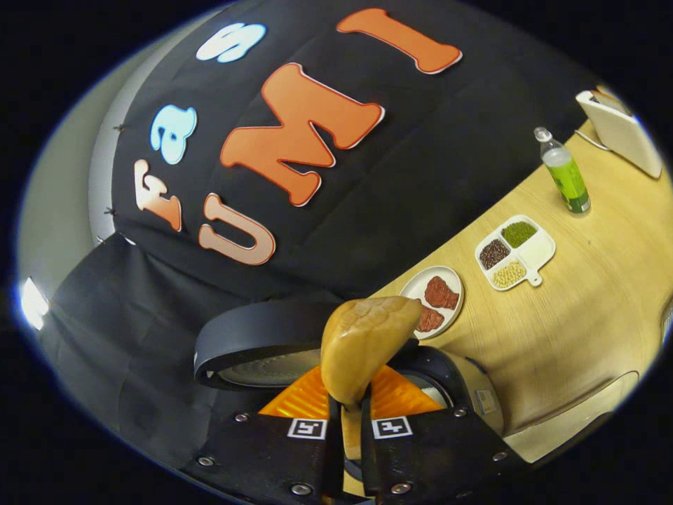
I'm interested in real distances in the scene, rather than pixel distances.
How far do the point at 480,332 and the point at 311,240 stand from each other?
0.531 meters

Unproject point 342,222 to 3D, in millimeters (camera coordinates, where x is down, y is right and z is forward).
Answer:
(-94, 16, 623)

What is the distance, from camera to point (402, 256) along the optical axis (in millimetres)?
671

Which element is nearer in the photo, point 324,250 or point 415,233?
point 415,233

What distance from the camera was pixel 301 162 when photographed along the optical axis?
0.515 meters

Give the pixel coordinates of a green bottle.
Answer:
(566,175)

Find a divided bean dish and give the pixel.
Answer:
[515,251]

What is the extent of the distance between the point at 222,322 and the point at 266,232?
56.4cm

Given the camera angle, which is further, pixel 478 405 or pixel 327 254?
pixel 327 254

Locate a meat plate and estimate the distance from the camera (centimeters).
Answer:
[434, 301], 48.3 centimeters

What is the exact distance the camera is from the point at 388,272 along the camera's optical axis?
724mm

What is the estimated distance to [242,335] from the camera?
11.7 cm

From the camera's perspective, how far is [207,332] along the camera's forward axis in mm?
130

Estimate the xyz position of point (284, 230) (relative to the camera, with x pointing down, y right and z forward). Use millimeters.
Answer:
(-75, -157, 663)

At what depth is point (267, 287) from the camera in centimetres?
79.3

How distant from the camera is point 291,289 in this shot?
814 mm

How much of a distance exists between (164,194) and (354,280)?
76.3cm

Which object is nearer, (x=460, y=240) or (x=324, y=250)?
(x=460, y=240)

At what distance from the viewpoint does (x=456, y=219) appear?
1.804ft

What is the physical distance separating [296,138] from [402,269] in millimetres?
540

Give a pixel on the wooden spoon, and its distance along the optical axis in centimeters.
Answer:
(364, 345), 7.9 centimeters
